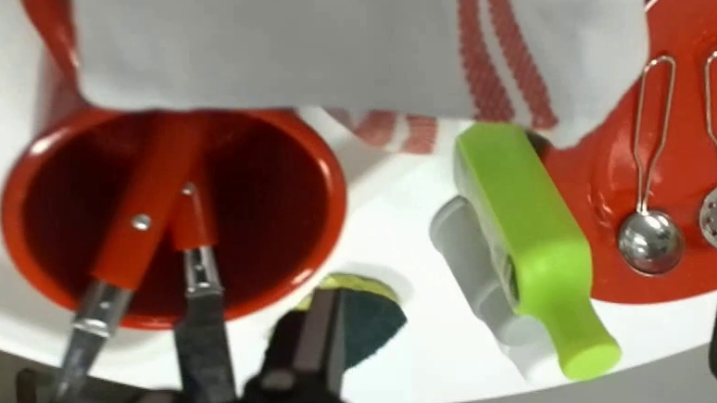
distance from camera to point x=635, y=246 - 14.6 inches
the fork at pixel x=92, y=321 vs the sponge at pixel x=370, y=321 farther - The sponge
depth at the round red cup at pixel x=333, y=180 - 7.5 inches
the green bottle at pixel x=535, y=217 z-depth - 9.9 inches
point x=410, y=390 depth - 17.6 inches
estimated depth of point x=635, y=97 - 12.1 inches
point x=159, y=369 camera distance - 14.5 inches
